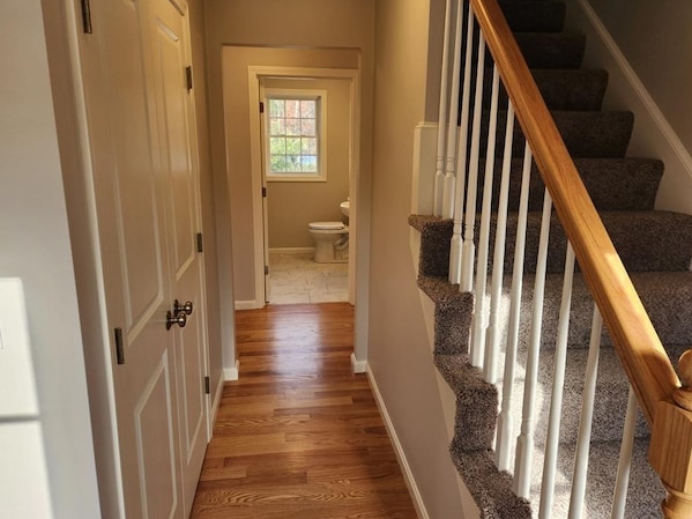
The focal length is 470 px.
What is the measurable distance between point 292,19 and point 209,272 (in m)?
1.47

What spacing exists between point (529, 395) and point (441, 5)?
127cm

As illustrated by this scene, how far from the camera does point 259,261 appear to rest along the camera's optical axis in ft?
13.9

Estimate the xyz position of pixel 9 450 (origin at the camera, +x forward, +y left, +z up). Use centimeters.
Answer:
(93, 65, -37)

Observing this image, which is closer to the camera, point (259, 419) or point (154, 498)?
point (154, 498)

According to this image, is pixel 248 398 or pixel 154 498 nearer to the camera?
pixel 154 498

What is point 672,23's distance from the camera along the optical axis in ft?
6.11

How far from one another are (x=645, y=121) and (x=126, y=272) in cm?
212

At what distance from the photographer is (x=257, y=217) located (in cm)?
415

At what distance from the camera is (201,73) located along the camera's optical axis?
7.94ft

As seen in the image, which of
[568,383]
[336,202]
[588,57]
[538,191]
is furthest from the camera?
[336,202]

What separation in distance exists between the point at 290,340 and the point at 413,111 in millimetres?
2285

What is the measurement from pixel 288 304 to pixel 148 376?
3077 mm

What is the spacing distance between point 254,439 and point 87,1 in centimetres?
211

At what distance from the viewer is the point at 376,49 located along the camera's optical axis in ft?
8.61

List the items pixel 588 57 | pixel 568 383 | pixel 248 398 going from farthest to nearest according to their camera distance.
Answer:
pixel 248 398 → pixel 588 57 → pixel 568 383

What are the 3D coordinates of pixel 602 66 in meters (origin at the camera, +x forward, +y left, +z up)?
(2.26, -1.24, 0.93)

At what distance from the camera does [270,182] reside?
6041 millimetres

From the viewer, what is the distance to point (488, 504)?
1139 millimetres

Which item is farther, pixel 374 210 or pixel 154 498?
pixel 374 210

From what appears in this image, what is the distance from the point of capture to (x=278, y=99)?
5917mm

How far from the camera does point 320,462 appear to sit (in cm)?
230

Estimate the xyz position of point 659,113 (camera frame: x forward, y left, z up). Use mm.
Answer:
(1960, -1311, 610)
